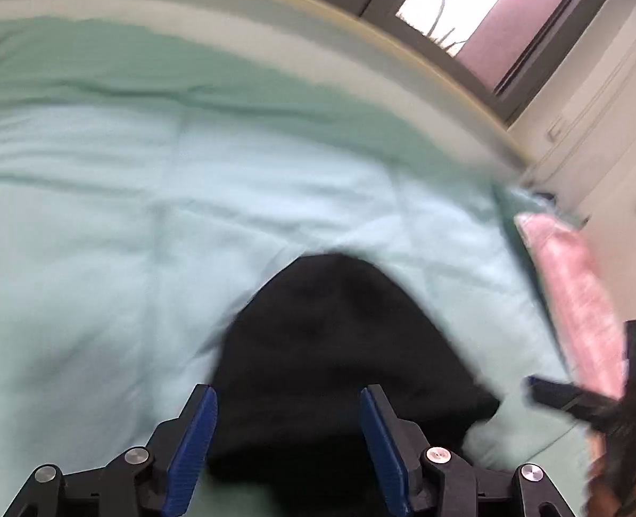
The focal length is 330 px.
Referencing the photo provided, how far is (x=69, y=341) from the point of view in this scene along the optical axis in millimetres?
144

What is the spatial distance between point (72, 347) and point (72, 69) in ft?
1.119

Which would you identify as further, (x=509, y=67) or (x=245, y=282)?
(x=509, y=67)

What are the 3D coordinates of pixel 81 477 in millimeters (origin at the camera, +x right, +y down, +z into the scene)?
(-59, 53, 53)

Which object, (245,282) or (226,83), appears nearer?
(245,282)

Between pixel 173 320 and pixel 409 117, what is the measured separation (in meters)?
0.579

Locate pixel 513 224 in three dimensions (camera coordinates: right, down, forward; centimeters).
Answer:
(45.4, -9.3, 67.1)

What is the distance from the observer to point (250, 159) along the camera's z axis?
34.1cm

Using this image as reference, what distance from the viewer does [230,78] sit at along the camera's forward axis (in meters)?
0.384

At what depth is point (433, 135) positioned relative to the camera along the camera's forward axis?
0.641m

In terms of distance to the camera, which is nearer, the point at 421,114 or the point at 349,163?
the point at 349,163

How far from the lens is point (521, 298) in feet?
1.858

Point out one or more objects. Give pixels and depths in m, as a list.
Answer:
- pink pillow [575,302]: 0.545 m
- bed [32,238]: 0.161 m

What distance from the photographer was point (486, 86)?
72.1cm

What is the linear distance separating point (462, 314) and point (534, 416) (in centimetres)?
19.5

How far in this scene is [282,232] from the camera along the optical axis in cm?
30.2

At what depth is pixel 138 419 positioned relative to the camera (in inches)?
5.62

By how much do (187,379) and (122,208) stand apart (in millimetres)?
139
